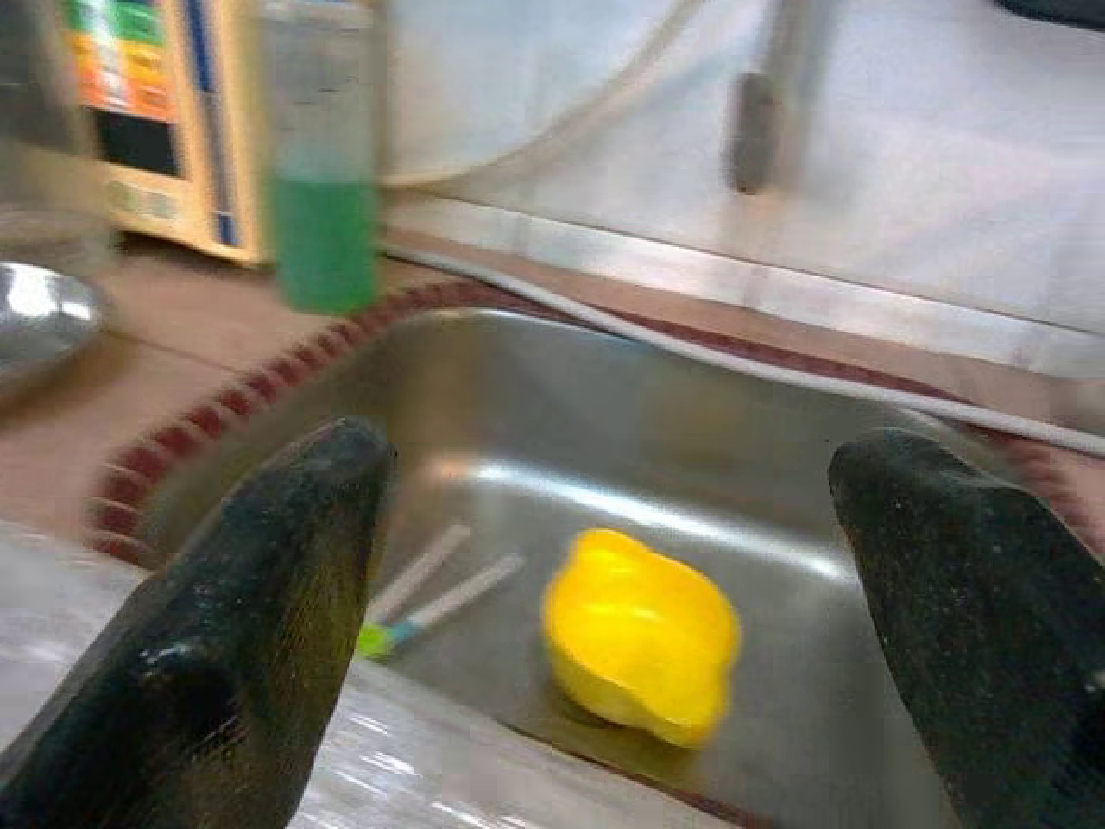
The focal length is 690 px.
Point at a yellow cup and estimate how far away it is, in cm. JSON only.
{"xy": [639, 631], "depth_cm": 39.3}
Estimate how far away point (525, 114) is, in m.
0.520
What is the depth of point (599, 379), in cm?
49.4
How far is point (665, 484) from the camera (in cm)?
51.4
